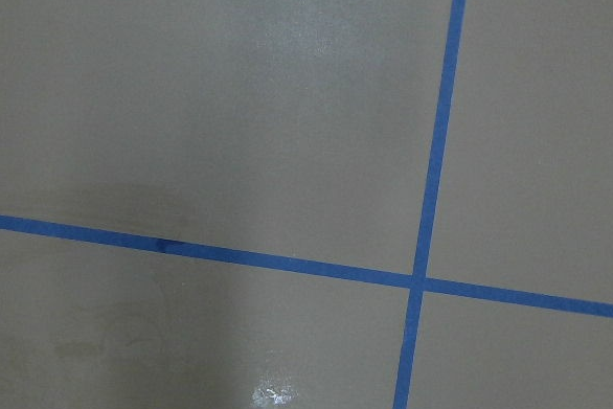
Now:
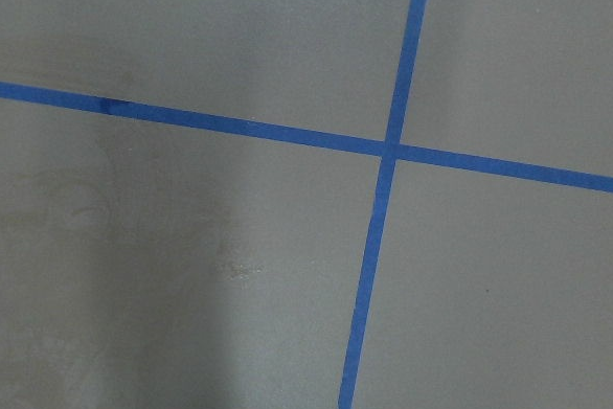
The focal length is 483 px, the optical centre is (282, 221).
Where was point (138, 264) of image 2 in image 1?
[186, 390]
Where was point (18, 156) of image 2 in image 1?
[79, 291]
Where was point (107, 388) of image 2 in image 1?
out of view
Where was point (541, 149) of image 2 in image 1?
[551, 280]
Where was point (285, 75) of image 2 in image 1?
[322, 218]
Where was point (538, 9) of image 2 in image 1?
[540, 161]
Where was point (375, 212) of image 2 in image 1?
[405, 339]
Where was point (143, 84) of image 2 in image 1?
[197, 226]
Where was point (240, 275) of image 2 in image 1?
[281, 400]
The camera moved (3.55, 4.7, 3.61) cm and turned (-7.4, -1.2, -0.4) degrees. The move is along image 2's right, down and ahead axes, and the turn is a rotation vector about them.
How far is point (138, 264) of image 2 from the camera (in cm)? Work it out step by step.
Same point in image 1: (186, 390)
Lens distortion: small
With the camera's turn undone = (186, 390) rotated by (7.4, 1.2, 0.4) degrees = (199, 322)
Parallax in x = 199 - 138 = 61 px
Pixels from centre = 199 - 282 = -83 px
Depth = (focal length × move right - pixels from centre × move ahead) / parallax = (483 × 3.55 - (-83) × 3.61) / 61 = (1714.65 - (-299.63)) / 61 = 2014.28 / 61 = 33.0 cm
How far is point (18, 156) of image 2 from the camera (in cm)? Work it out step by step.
Same point in image 1: (79, 291)
Lens distortion: small
With the camera's turn undone = (79, 291) rotated by (7.4, 1.2, 0.4) degrees = (93, 226)
Parallax in x = 93 - 18 = 75 px
Pixels from centre = 93 - 282 = -189 px
Depth = (focal length × move right - pixels from centre × move ahead) / parallax = (483 × 3.55 - (-189) × 3.61) / 75 = (1714.65 - (-682.29)) / 75 = 2396.94 / 75 = 32.0 cm
